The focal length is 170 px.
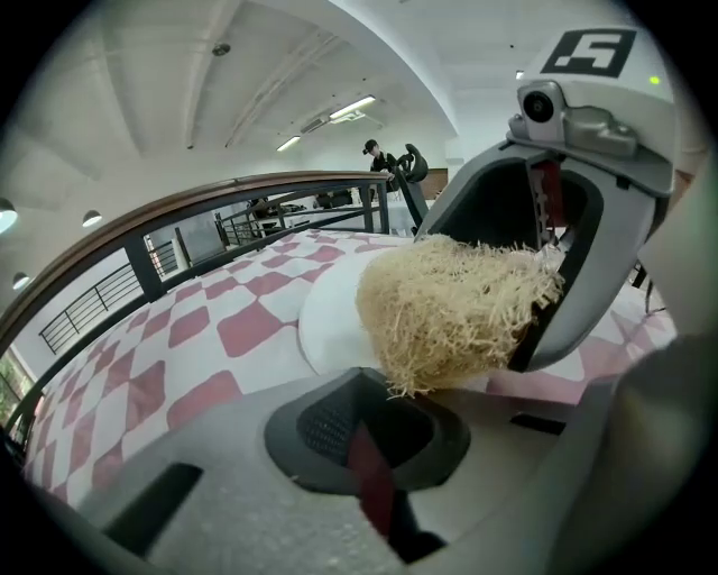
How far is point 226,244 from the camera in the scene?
501.4 centimetres

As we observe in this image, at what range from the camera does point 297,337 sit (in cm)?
15.5

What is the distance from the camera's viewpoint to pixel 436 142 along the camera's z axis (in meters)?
3.19

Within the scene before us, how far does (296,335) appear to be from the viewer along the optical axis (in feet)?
0.52

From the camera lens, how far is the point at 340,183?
79.0cm

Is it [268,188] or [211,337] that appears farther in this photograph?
[268,188]

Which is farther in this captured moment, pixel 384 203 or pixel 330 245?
pixel 384 203

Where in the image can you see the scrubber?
[454,310]

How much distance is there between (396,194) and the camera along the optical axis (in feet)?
7.38

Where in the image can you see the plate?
(331,326)

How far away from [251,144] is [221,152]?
1.02 m

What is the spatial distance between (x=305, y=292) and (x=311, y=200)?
634.6cm

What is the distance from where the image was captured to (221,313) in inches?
7.94

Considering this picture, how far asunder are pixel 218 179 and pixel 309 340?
659.8 centimetres

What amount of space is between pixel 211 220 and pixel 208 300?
6890mm

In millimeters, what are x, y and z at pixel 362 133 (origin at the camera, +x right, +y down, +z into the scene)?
(148, -4340, 3881)

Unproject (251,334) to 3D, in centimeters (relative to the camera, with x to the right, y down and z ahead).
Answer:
(-11.5, 5.3, 16.3)

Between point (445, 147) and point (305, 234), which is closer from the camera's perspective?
point (305, 234)

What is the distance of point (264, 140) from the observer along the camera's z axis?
13.921ft
